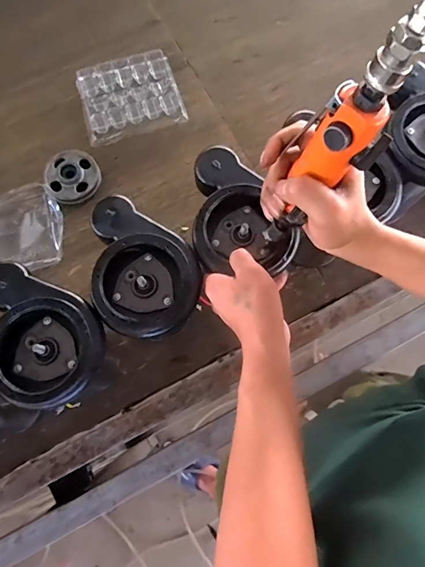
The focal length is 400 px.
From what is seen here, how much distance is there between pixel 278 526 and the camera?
0.28m

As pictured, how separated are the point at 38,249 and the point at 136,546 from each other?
1.04 metres

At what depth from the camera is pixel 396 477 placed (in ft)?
0.99

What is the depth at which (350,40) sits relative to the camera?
72.1cm

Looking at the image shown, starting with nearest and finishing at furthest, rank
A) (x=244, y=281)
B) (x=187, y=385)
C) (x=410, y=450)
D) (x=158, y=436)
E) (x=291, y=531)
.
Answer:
(x=291, y=531) → (x=410, y=450) → (x=244, y=281) → (x=187, y=385) → (x=158, y=436)

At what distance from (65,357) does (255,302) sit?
21.9 centimetres

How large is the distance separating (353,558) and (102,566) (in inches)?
46.56

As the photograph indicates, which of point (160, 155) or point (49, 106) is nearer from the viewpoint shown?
point (160, 155)

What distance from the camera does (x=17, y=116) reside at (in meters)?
0.76

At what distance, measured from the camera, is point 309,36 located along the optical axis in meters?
0.74

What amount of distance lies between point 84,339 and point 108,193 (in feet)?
1.09

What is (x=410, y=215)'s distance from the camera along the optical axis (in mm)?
670

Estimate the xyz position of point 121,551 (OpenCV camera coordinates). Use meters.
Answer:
(-0.276, 0.813, 1.202)

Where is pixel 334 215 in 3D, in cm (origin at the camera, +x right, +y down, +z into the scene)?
(9.5, -5.3, 30.8)

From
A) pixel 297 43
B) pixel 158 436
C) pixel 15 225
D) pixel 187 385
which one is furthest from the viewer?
pixel 158 436

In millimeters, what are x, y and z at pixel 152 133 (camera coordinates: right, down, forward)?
(-104, -262, 689)

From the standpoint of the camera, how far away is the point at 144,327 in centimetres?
43.2

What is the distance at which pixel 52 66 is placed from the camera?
780 millimetres

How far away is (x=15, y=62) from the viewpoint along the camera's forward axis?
0.78 metres

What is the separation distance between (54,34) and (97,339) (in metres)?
0.69

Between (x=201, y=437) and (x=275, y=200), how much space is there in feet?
1.19

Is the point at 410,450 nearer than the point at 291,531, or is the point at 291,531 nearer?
the point at 291,531

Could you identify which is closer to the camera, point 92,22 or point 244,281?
point 244,281
